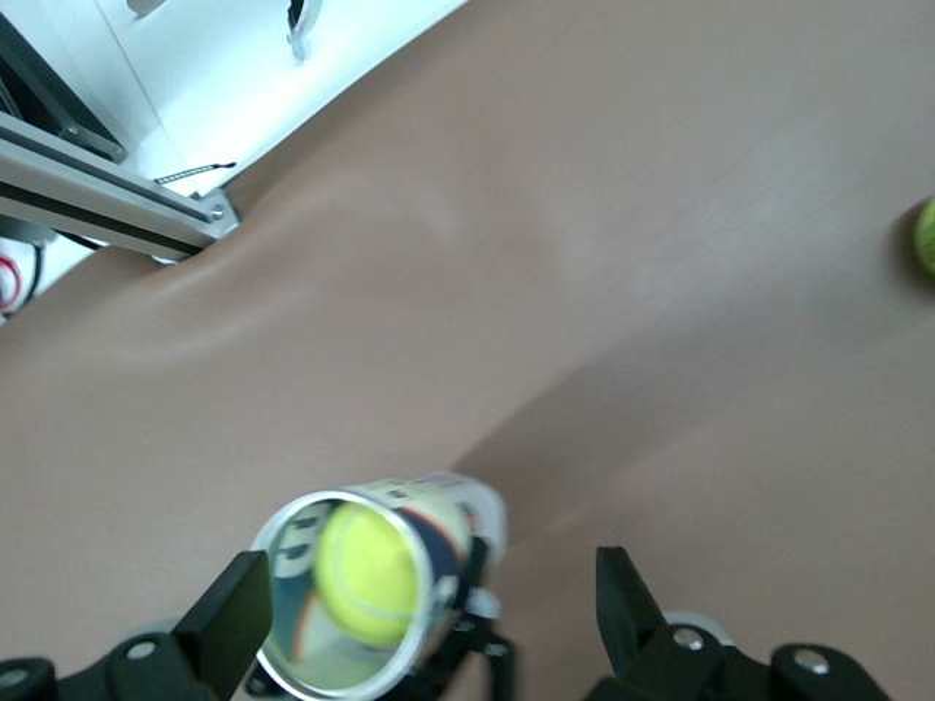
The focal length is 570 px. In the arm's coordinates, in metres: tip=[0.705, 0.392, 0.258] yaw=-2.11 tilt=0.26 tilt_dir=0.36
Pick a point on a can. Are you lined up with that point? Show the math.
Can: at (455, 511)
Where the gripper would land: (524, 447)
Offset right in the picture ≈ -0.020 m
Offset up in the picture ≈ -0.014 m
Picture right, in the arm's axes = (cos(yaw), sin(yaw)) = (cos(-2.11), sin(-2.11)) = (-0.513, -0.858)
Picture up, in the arm's axes = (-sin(yaw), cos(yaw)) = (0.858, -0.513)
Move = offset right × picture right + offset up × picture up = -0.020 × (-0.513, -0.858) + (-0.014) × (0.858, -0.513) = (-0.002, 0.024) m
Target = tip + move = (0.705, 0.392) + (-0.002, 0.024) = (0.703, 0.416) m
Length of the move = √((-0.002)² + 0.024²) = 0.024 m
Lined up (within 0.02 m)? 0.024 ≥ 0.02, so no
